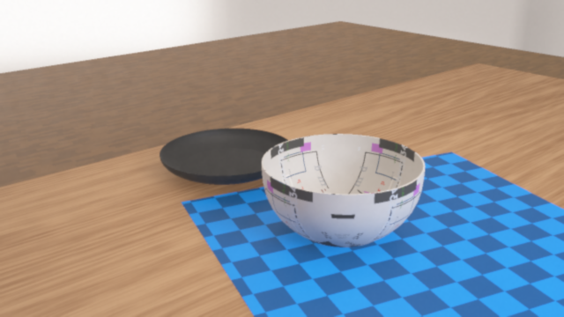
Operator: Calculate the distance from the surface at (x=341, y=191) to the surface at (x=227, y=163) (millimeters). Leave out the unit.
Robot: 223
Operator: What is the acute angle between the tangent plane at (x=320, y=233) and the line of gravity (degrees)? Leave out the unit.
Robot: 32
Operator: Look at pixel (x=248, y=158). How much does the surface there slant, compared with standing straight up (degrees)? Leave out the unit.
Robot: 90
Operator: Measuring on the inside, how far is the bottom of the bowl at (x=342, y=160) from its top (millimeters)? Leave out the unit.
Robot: 84
